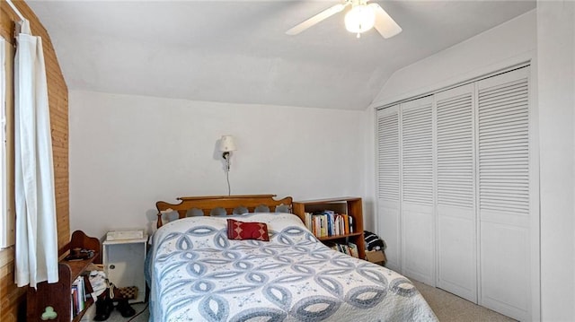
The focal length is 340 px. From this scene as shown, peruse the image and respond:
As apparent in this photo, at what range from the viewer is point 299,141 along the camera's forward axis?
163 inches

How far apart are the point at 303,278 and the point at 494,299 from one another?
192 centimetres

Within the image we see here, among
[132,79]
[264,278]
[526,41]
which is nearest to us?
[264,278]

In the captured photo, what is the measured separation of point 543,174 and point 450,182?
68.4 inches

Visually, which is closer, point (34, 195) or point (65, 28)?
point (34, 195)

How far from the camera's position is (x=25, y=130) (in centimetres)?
198

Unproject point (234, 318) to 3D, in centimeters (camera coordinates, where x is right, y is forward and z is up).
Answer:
(-26, 166, -77)

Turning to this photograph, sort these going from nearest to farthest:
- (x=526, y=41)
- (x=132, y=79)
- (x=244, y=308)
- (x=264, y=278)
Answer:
(x=244, y=308) < (x=264, y=278) < (x=526, y=41) < (x=132, y=79)

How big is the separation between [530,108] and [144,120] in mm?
3440

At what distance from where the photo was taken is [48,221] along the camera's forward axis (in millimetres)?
2111

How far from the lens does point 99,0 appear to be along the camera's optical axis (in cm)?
223

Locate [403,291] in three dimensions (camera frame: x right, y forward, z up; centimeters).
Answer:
(71, 207, -79)

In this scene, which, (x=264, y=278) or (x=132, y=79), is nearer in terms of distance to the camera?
(x=264, y=278)

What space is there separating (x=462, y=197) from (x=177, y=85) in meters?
2.98

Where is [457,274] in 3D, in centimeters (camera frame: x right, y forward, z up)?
(162, 323, -108)

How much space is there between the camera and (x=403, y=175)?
3.86 meters

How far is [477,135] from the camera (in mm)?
3062

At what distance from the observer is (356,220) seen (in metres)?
4.02

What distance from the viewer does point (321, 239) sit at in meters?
3.77

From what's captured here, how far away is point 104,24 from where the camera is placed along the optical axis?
8.40 feet

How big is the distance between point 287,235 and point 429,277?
158 centimetres

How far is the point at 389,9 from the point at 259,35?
104 cm

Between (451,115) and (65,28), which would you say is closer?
(65,28)
